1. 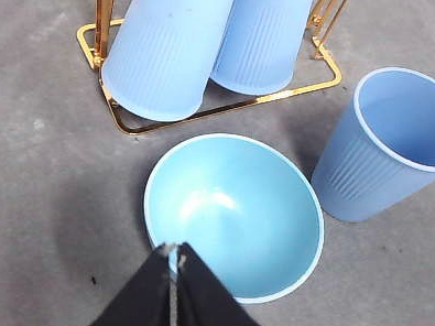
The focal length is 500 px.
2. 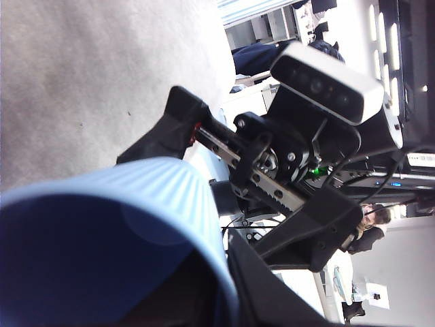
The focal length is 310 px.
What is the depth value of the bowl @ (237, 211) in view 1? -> 38.0cm
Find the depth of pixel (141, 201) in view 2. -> 7.9cm
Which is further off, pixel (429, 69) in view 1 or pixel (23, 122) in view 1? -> Pixel (429, 69) in view 1
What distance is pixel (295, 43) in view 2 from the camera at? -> 20.4cm
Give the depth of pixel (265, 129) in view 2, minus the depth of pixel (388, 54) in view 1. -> -31.3cm
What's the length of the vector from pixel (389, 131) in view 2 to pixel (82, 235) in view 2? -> 19.3cm
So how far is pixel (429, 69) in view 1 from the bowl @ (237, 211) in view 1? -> 29.5cm
